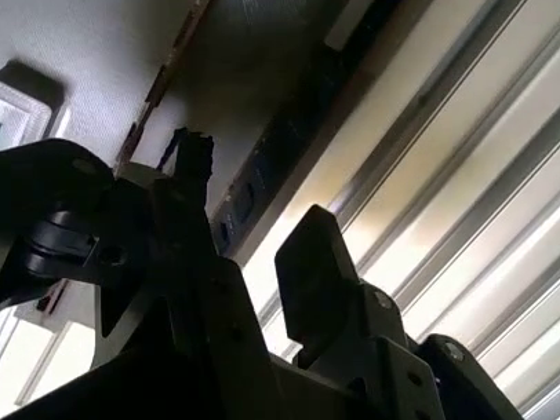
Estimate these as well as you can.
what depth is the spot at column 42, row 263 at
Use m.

The spot at column 42, row 263 sits about 0.092 m away.

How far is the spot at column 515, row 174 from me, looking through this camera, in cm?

I'd estimate 18.1 cm.

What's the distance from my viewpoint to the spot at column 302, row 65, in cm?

15.1 cm from the camera.

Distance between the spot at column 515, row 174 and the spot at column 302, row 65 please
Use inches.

Looks like 3.2 in.

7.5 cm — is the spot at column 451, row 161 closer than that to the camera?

No.

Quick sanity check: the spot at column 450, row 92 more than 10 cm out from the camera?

Yes.

